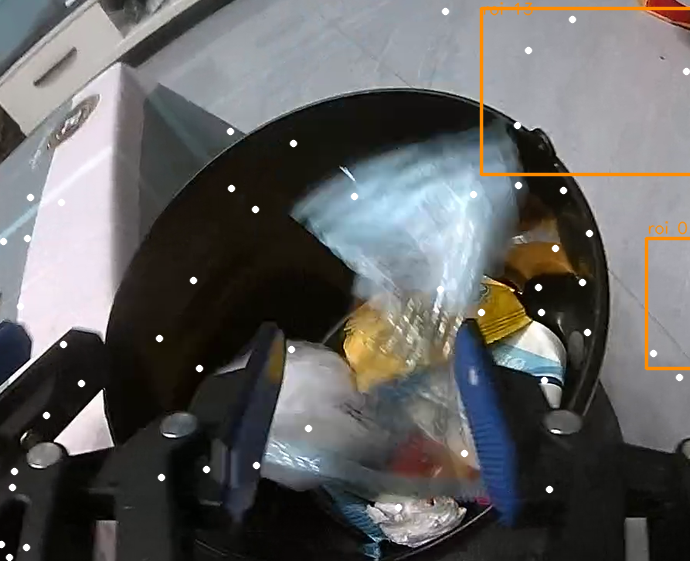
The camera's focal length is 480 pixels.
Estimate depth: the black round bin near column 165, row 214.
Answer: 9.7 inches
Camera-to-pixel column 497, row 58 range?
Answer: 36.2 inches
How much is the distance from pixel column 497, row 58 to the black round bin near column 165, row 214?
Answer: 36.1 inches
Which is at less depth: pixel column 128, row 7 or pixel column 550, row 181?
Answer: Pixel column 550, row 181
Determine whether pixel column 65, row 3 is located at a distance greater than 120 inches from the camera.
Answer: No
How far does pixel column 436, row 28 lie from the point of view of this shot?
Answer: 42.3 inches
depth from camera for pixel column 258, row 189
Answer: 10.9 inches
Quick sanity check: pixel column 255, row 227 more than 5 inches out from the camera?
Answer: Yes
